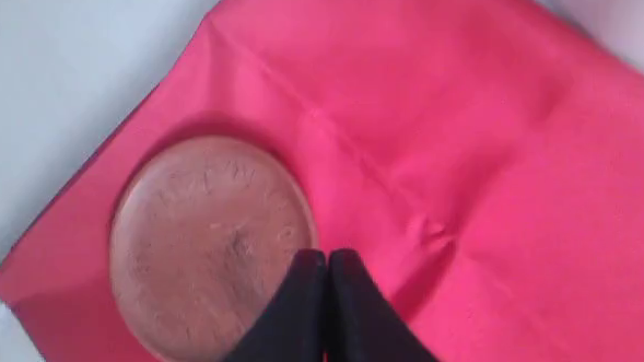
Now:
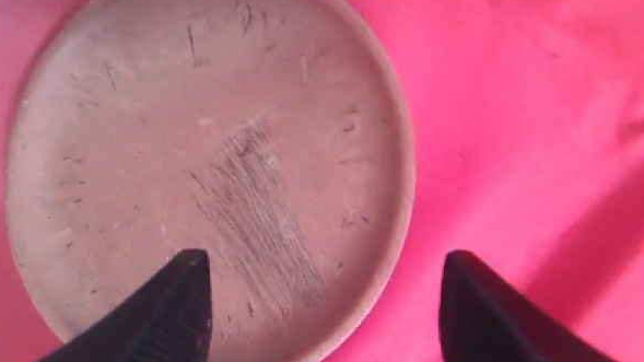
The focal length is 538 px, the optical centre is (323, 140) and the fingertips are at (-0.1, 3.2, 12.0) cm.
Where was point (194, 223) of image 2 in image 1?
[209, 283]
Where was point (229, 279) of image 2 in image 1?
[227, 314]
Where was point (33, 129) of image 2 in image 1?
[123, 228]
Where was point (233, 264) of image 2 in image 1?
[229, 305]
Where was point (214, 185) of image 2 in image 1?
[219, 262]
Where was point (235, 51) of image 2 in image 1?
[229, 187]
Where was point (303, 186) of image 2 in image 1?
[265, 263]
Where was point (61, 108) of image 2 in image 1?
[138, 217]
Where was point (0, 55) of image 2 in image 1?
[103, 185]
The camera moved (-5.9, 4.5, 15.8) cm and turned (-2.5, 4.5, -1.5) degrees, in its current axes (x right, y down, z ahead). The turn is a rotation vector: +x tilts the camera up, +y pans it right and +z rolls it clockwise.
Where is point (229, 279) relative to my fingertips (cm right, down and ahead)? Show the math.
Same point in image 1: (227, 314)
Lens distortion: small
Without the rotation = (227, 314) rotated by (2.5, -4.5, 1.5) degrees = (180, 288)
Shift in x = 180 - 229 = -49 px
Pixels from centre = 180 - 323 = -143 px
Depth = (focal length · move right - pixels from centre · move ahead) / shift = (538 · (-5.9) - (-143) · 15.8) / (-49) = (-3174.2 - (-2259.4)) / (-49) = -914.8 / (-49) = 18.7 cm
Right of the camera = (x - centre x) · depth / focal length = (229 - 323) · 18.7 / 538 = -3.3 cm
Down from the camera = (y - centre y) · depth / focal length = (279 - 140) · 18.7 / 538 = 4.8 cm
Offset = (right, down, depth) - fingertips = (-3.3, 4.8, 18.7) - (-0.1, 3.2, 12.0) = (-3.2, 1.6, 6.7) cm
Between the fingers? no
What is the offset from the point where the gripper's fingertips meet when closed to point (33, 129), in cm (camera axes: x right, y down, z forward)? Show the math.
Same point in image 1: (123, 228)
Lens distortion: small
Without the rotation = (123, 228) rotated by (2.5, -4.5, 1.5) degrees = (73, 201)
Shift in y = 201 - 129 = 72 px
Pixels from centre = 201 - 140 = 61 px
Depth = (focal length · move down - pixels from centre · move ahead) / shift = (538 · 4.5 - 61 · 15.8) / 72 = (2421 - 963.8) / 72 = 1457.2 / 72 = 20.2 cm
Right of the camera = (x - centre x) · depth / focal length = (33 - 323) · 20.2 / 538 = -10.9 cm
Down from the camera = (y - centre y) · depth / focal length = (129 - 140) · 20.2 / 538 = -0.4 cm
Offset = (right, down, depth) - fingertips = (-10.9, -0.4, 20.2) - (-0.1, 3.2, 12.0) = (-10.8, -3.6, 8.2) cm
Between the fingers? no
